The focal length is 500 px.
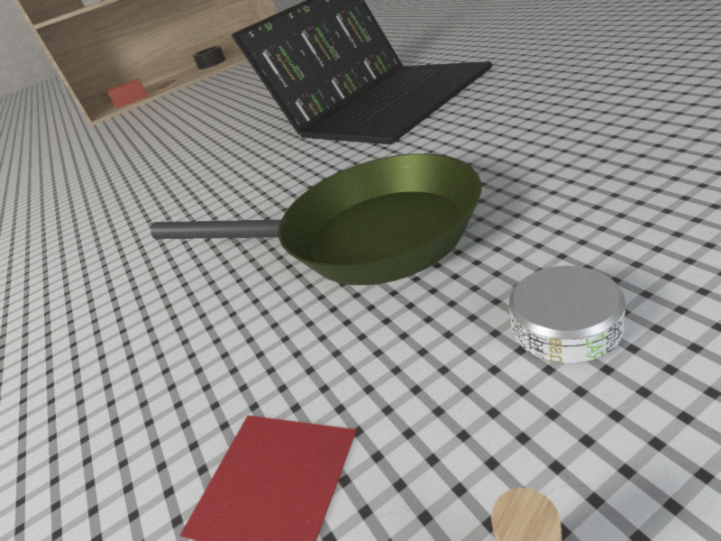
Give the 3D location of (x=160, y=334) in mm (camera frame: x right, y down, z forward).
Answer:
(-225, 73, 558)

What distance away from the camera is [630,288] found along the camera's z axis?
0.425m

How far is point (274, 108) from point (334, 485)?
0.995 meters

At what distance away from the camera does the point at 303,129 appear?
95.2 cm

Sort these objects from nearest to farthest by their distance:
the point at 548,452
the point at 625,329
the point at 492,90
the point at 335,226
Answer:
the point at 548,452 → the point at 625,329 → the point at 335,226 → the point at 492,90

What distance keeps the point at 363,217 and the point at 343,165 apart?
19.1 centimetres

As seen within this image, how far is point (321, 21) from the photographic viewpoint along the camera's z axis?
39.77 inches

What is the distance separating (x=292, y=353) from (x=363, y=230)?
0.200m

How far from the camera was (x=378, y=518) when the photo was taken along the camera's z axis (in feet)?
1.069

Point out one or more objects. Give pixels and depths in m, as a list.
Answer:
- can (567, 314): 0.374 m
- laptop (346, 73): 1.028 m
- tile (272, 482): 0.366 m
- pan (365, 219): 0.632 m

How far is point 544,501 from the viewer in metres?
0.243

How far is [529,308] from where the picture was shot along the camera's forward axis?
389 mm

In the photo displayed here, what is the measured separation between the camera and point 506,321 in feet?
1.423

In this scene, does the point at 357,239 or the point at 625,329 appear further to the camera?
the point at 357,239

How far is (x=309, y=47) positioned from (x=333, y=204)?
0.485 m

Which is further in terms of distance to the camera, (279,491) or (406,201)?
(406,201)

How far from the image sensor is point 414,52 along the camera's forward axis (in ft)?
4.037

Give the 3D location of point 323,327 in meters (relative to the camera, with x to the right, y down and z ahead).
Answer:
(-0.037, 0.057, 0.493)
